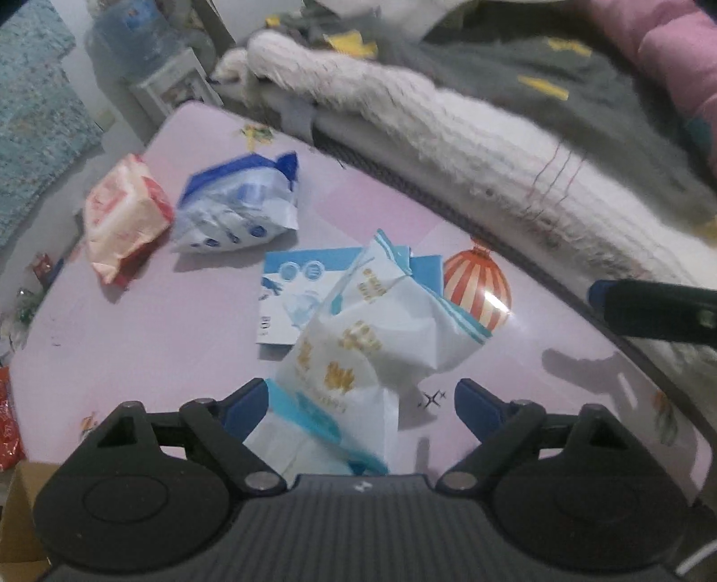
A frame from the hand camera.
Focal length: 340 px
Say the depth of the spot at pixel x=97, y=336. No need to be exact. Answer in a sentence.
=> The spot at pixel x=97, y=336 is at a depth of 31 centimeters.
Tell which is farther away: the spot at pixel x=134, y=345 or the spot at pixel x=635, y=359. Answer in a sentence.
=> For the spot at pixel x=134, y=345 versus the spot at pixel x=635, y=359, the deeper object is the spot at pixel x=134, y=345.
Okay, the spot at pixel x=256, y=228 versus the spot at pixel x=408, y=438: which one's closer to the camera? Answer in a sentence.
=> Between the spot at pixel x=256, y=228 and the spot at pixel x=408, y=438, the lens is nearest to the spot at pixel x=408, y=438.
